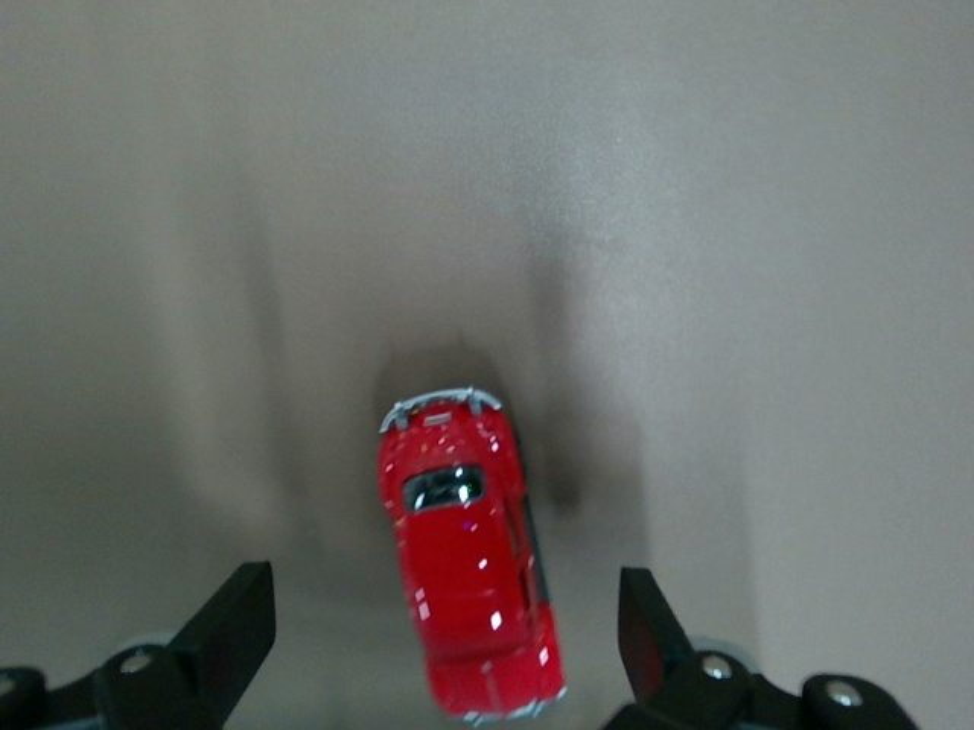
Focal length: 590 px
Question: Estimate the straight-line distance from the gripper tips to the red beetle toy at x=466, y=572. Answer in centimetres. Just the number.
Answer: 0.5

